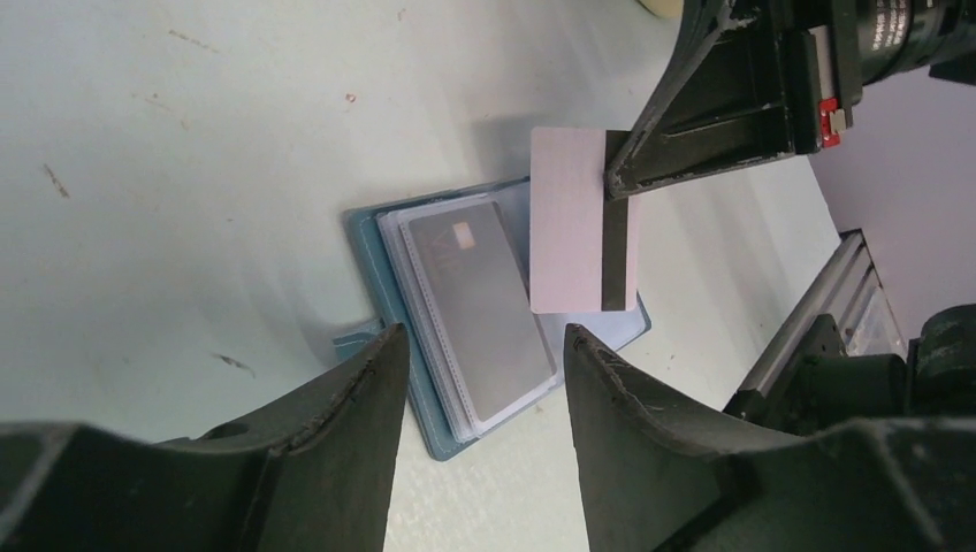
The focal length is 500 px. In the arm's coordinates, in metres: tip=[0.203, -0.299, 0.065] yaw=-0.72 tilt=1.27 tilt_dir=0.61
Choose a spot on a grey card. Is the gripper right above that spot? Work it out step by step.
Grey card: pixel (489, 332)
Going straight down, the gripper lands at: (394, 359)
Error right in the picture: about 0.038 m
Error up in the picture: about 0.013 m
Picture right, in the arm's axes = (cos(yaw), sin(yaw)) = (cos(-0.72), sin(-0.72)) = (0.752, -0.659)
Picture up, in the arm's axes = (-sin(yaw), cos(yaw)) = (0.659, 0.752)
Move = error right * picture right + error up * picture up = 0.038 * (0.752, -0.659) + 0.013 * (0.659, 0.752) = (0.037, -0.015) m
New position = tip + move = (0.203, -0.299) + (0.037, -0.015) = (0.240, -0.314) m
Length of the move = sqrt(0.037^2 + (-0.015)^2) = 0.040 m
Lined up (within 0.02 m)? 0.040 >= 0.02, so no
